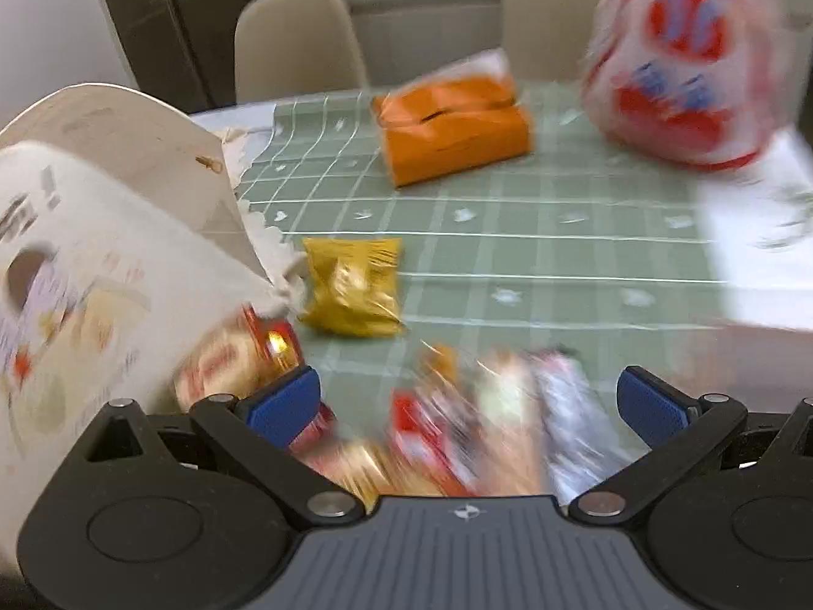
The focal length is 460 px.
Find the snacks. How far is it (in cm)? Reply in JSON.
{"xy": [510, 428], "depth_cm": 24.1}
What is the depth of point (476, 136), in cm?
44.9
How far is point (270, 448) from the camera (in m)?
0.068
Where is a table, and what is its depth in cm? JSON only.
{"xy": [585, 251], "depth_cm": 37.4}
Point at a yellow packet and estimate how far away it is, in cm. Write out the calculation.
Position in the image: (350, 294)
Endpoints: (310, 287), (399, 288)
Span in pixels = sqrt((399 - 310)^2 + (288 - 287)^2) = 89 px
Real span: about 7.1 cm
Depth = focal length * real span / span in pixels = 460 * 7.1 / 89 = 36.7 cm
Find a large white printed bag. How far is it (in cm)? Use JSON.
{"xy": [79, 276], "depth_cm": 25.4}
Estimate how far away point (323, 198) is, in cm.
47.5
